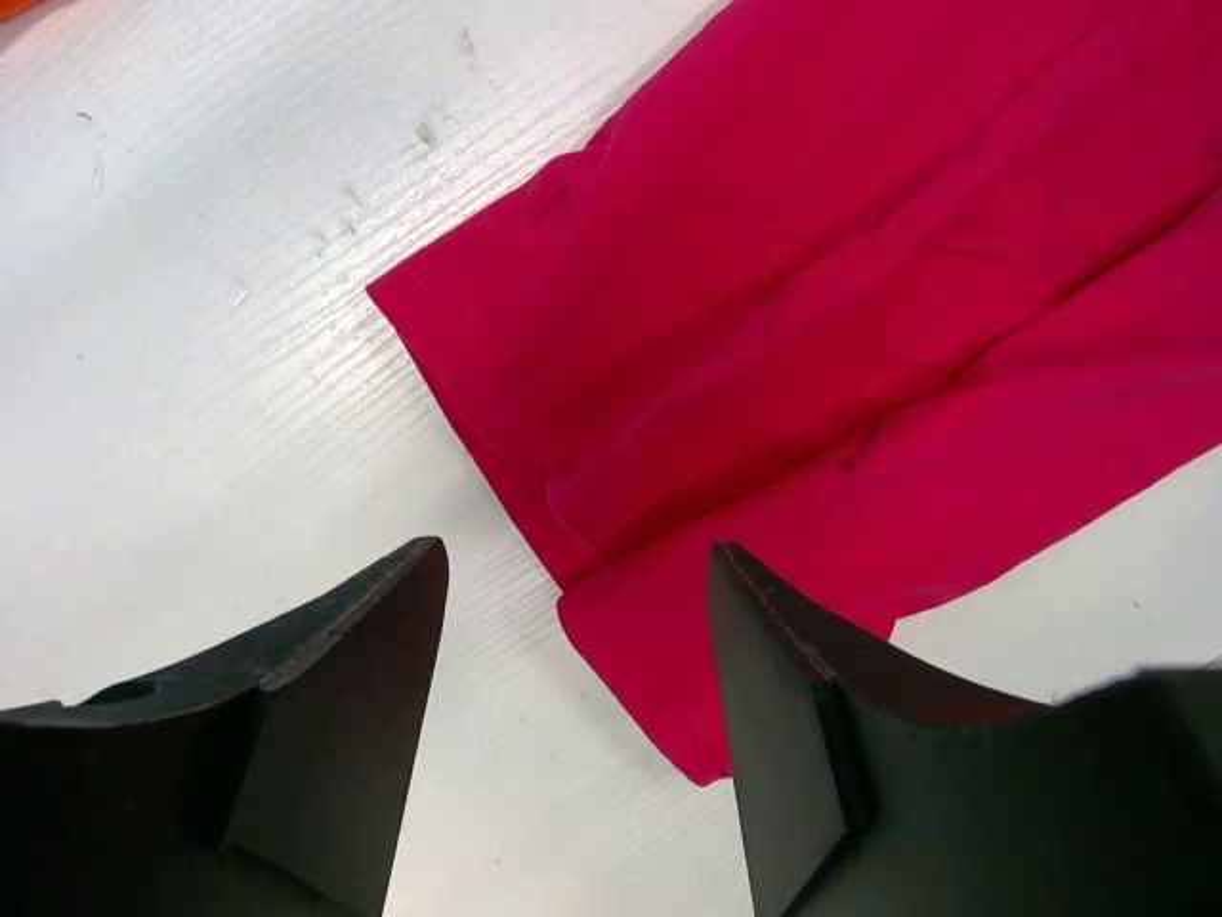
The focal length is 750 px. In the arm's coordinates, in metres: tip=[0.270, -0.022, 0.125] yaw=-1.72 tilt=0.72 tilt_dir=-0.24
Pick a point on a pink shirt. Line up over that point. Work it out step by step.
Pink shirt: at (860, 287)
Spot straight below the gripper: (567, 468)
Gap right in the image: about 0.095 m
Gap up in the image: about 0.059 m
Image right, in the arm's axes = (cos(yaw), sin(yaw)) = (cos(-1.72), sin(-1.72)) = (-0.149, -0.989)
Image up, in the arm's axes = (-sin(yaw), cos(yaw)) = (0.989, -0.149)
Move = gap right * image right + gap up * image up = 0.095 * (-0.149, -0.989) + 0.059 * (0.989, -0.149) = (0.044, -0.103) m
Target = tip + move = (0.270, -0.022) + (0.044, -0.103) = (0.314, -0.125) m
Length of the move = sqrt(0.044^2 + (-0.103)^2) = 0.112 m
Lined up before the move (within 0.02 m)? 0.112 >= 0.02, so no
